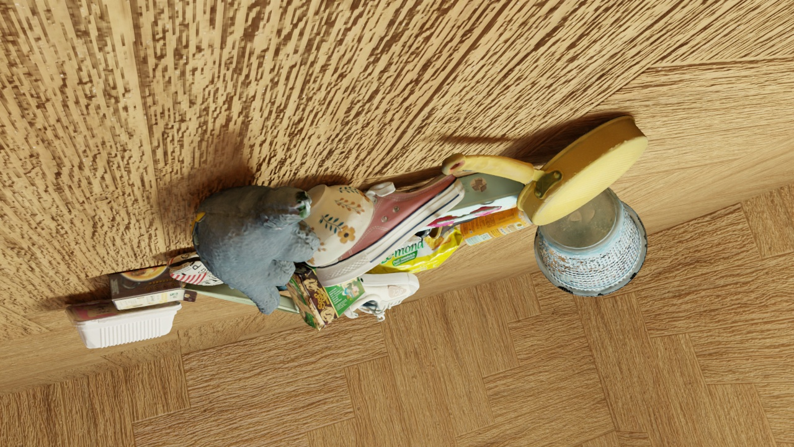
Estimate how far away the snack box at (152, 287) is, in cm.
94.1
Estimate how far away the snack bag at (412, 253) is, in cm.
126.0
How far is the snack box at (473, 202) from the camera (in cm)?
87.7
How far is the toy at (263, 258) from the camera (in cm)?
65.8
